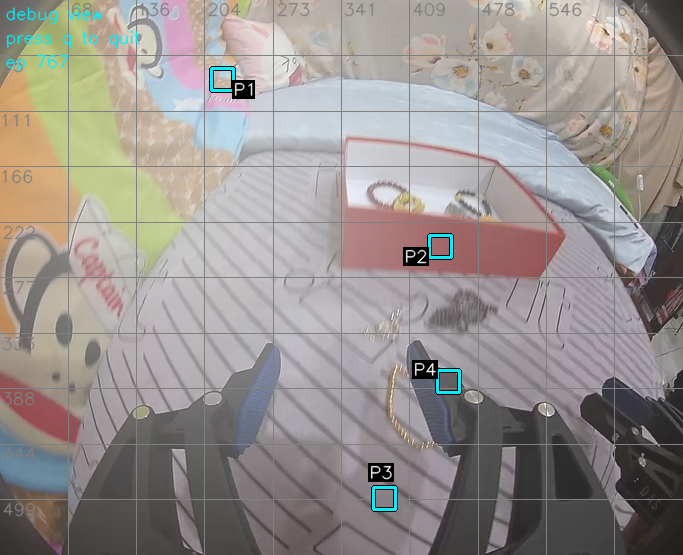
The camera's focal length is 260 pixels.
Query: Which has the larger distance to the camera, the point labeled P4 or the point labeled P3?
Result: point labeled P3
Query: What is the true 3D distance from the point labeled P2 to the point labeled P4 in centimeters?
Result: 14.8
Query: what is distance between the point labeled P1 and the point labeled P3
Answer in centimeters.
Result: 85.6
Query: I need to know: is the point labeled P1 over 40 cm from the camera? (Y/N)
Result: Y.
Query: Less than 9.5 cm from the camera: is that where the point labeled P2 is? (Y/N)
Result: N.
